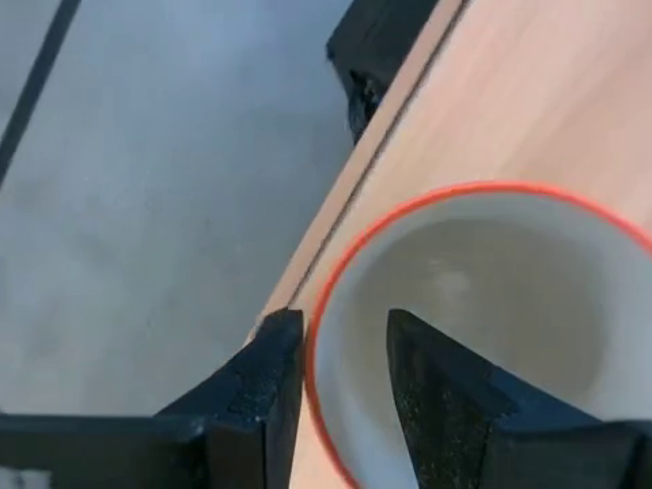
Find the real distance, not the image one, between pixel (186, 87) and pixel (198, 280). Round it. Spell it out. fifty-two centimetres
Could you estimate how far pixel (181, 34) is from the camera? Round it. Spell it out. one hundred seventeen centimetres
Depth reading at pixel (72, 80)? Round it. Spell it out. one hundred twenty-three centimetres
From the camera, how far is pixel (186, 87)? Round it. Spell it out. one hundred seventeen centimetres
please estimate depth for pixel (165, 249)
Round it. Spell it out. one hundred nineteen centimetres
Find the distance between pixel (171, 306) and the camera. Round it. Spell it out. one hundred nineteen centimetres
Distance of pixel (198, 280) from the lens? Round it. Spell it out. one hundred seventeen centimetres
